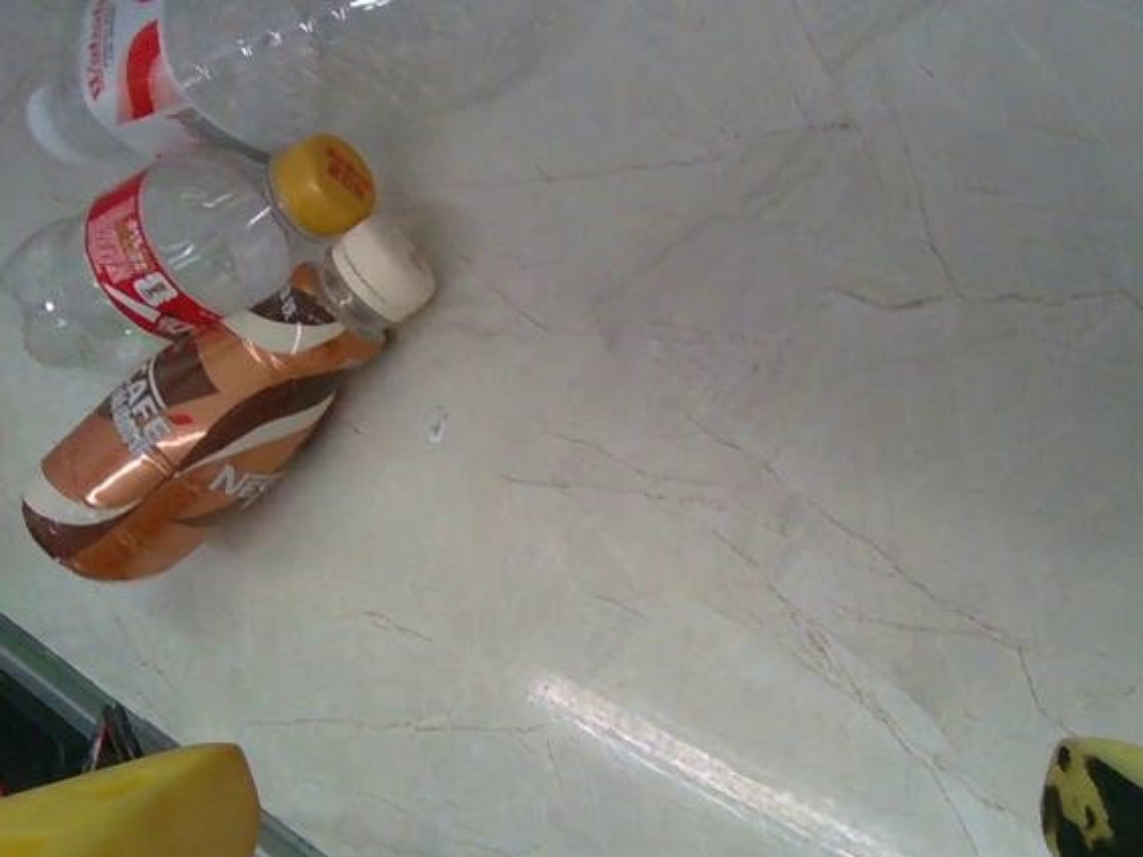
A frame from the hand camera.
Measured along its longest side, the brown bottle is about 16.6 cm.
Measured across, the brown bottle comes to 5.3 cm.
